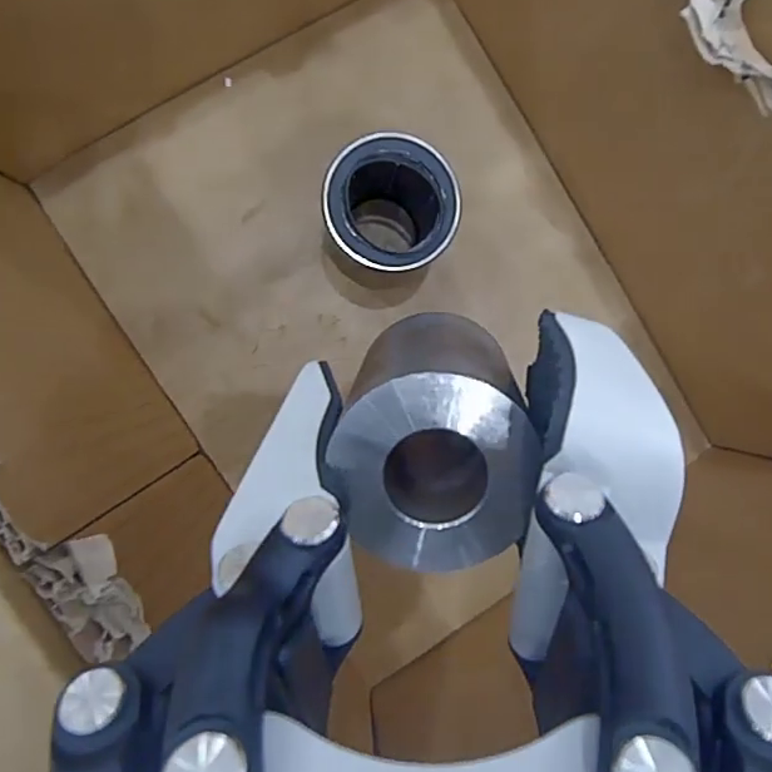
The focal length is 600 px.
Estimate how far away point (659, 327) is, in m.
0.30
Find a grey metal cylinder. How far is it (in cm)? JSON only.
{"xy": [435, 470], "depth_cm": 10.3}
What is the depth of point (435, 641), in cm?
29.1
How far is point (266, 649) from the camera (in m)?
0.07
